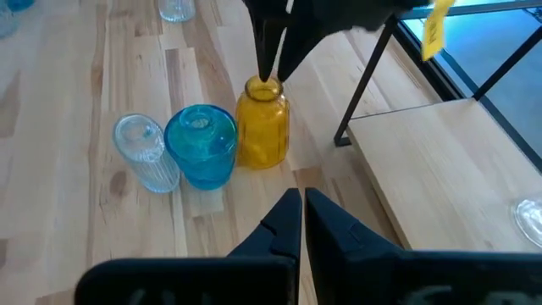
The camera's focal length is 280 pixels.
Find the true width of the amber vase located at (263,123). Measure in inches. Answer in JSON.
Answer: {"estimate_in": 2.1}
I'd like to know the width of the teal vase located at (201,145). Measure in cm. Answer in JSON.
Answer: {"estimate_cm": 6.3}
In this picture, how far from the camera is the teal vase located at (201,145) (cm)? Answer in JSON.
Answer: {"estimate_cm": 25.0}
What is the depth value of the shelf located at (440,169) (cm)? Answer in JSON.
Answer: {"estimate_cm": 31.0}
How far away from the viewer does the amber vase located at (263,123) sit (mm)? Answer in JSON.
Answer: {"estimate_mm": 269}
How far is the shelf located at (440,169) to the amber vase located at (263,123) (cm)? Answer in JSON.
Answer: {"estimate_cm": 20.8}
